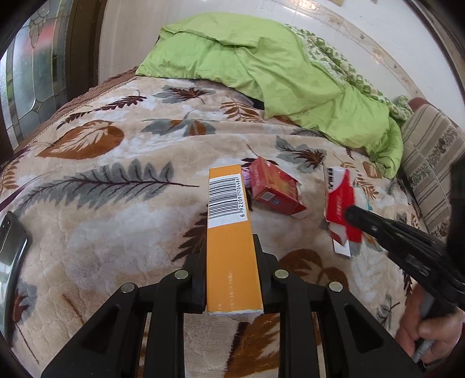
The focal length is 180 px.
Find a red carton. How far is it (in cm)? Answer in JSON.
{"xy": [273, 187], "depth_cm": 19.4}
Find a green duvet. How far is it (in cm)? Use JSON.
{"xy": [257, 57], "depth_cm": 39.5}
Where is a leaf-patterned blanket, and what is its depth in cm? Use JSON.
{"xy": [109, 192], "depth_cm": 16.5}
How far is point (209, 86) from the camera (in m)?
0.455
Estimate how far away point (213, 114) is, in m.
0.367
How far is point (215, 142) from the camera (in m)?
0.264
